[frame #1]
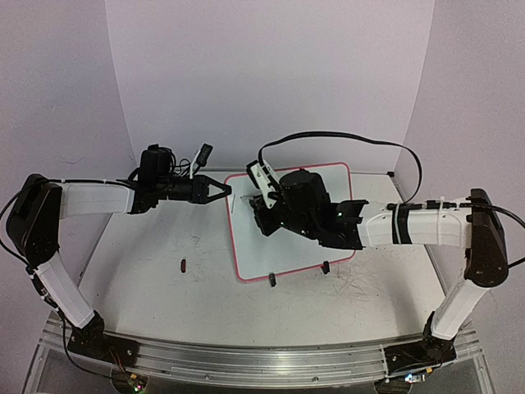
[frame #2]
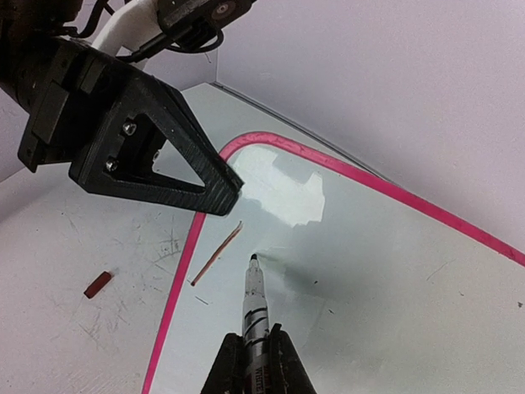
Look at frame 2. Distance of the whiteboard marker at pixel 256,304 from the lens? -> The camera is separated from the whiteboard marker at pixel 256,304 by 106 mm.
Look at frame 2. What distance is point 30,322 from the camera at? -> Along the camera's viewing axis, point 30,322 is 260 mm out.
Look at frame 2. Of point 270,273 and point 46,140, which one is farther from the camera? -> Between point 46,140 and point 270,273, the greater distance from the camera belongs to point 270,273.
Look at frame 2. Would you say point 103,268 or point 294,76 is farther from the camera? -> Between point 103,268 and point 294,76, the object deeper in the scene is point 294,76.
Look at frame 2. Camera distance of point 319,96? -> Point 319,96 has a depth from the camera of 591 mm.
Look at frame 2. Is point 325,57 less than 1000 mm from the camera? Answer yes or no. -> yes
